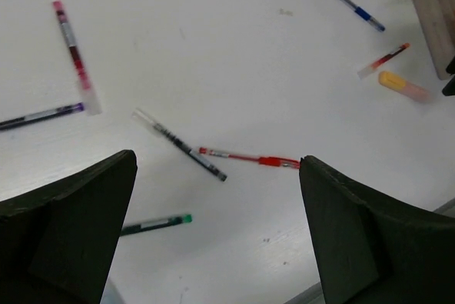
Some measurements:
distance camera to the dark pen @ (181, 145) ... 37.3 cm
the purple-tipped pen @ (32, 117) sideways distance from gripper ... left by 20.6 cm
the red pen @ (250, 158) side relative to gripper (left/right) ... right
the green-tipped pen @ (155, 224) depth along approach from the fingertips ... 5.0 cm
remaining stroke from the jaw tips to the pink-red pen @ (74, 54) ... 20.3 cm
